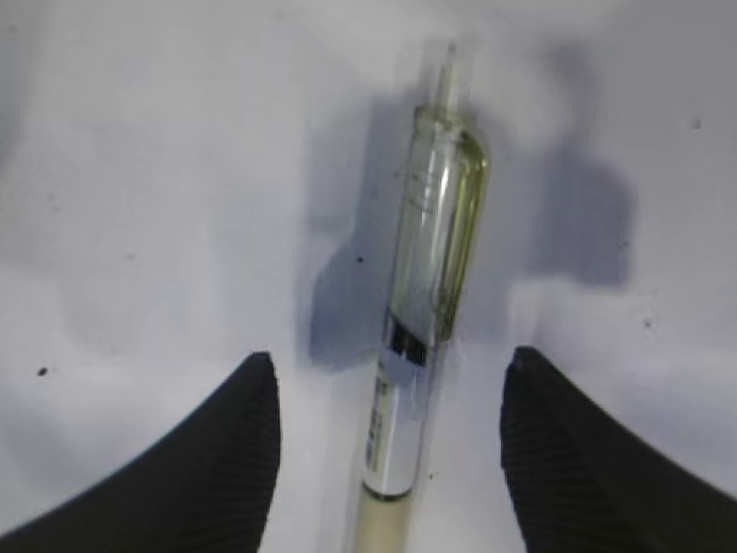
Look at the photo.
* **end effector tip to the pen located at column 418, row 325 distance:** 1 cm
